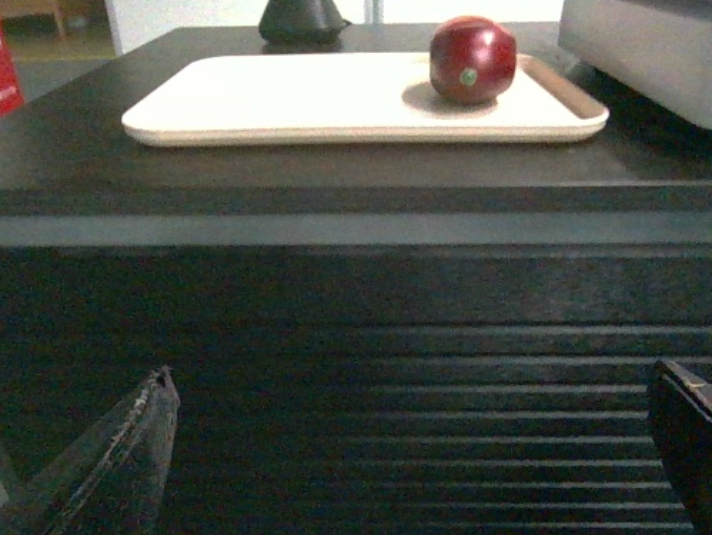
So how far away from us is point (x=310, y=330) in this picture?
33.4 cm.
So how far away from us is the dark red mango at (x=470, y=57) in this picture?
38.1 cm.
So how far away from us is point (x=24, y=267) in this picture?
32.6 cm.
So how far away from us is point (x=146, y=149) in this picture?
36.0 cm.
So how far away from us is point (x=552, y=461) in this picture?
38.2 cm.
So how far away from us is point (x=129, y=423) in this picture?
8.3 cm.
